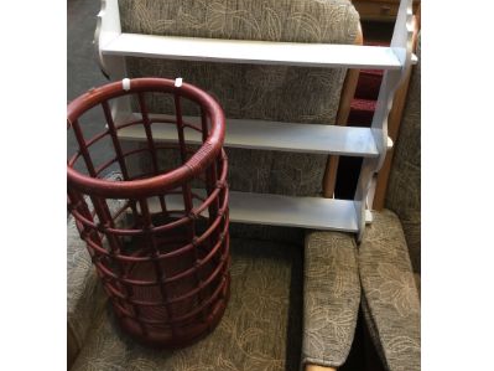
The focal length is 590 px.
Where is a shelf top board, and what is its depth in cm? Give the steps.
Pixel: (253, 51)
Endpoints: (102, 49), (399, 61)
Span in pixels = √((399 − 102)² + (61 − 49)²) = 297 px
Physical span ≈ 63.3 cm
Depth = focal length × physical span / span in pixels = 590 × 63.3 / 297 = 125.7 cm
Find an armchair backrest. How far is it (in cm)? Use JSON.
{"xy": [247, 83], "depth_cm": 138.8}
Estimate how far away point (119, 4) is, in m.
1.339
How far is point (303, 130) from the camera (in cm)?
139.8
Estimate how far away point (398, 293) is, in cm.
132.0
